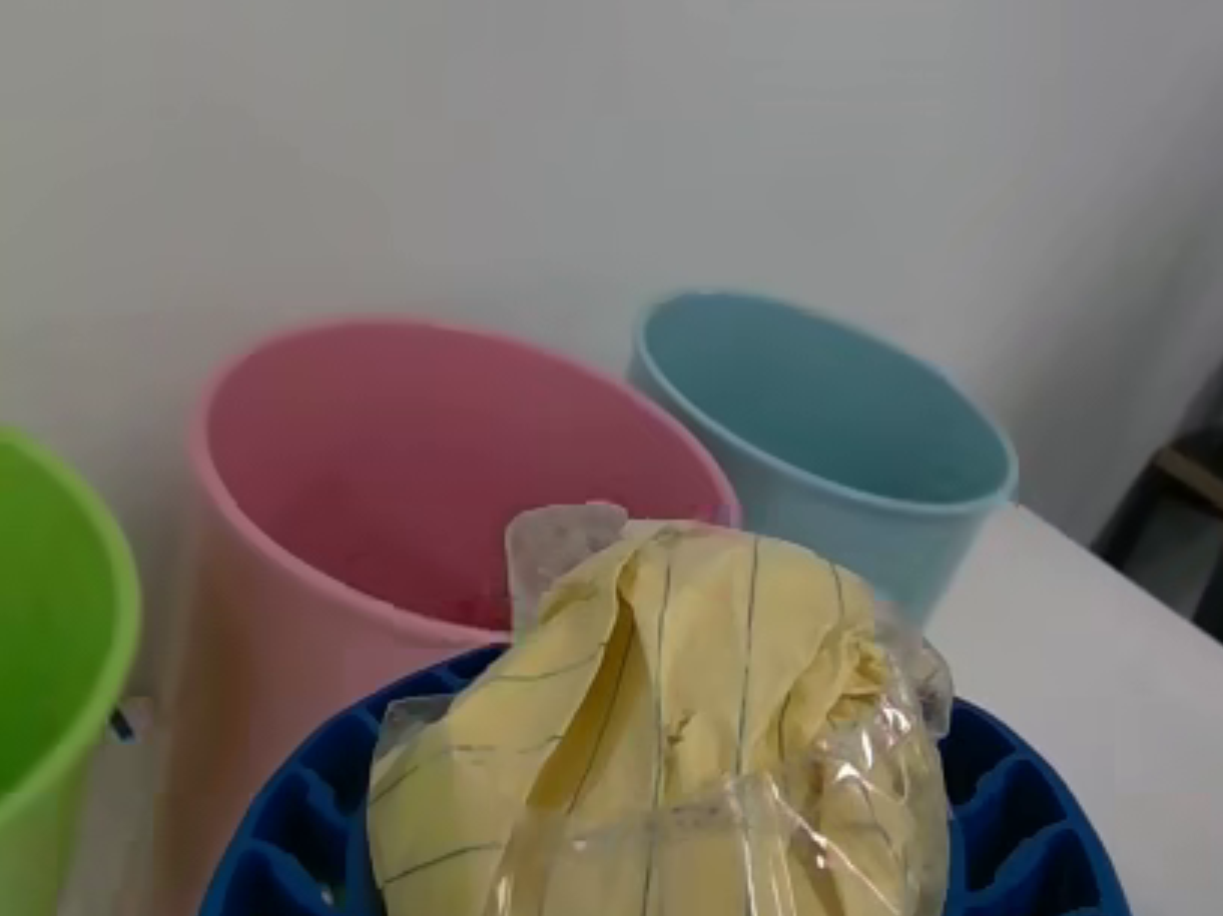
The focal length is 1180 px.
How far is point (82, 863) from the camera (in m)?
0.44
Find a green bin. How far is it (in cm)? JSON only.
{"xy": [22, 704], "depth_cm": 30.0}
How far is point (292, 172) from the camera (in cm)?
43.4
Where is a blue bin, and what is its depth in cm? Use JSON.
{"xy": [833, 448], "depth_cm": 54.7}
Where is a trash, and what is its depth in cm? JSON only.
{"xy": [668, 899], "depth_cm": 8.2}
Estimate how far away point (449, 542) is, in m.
0.45
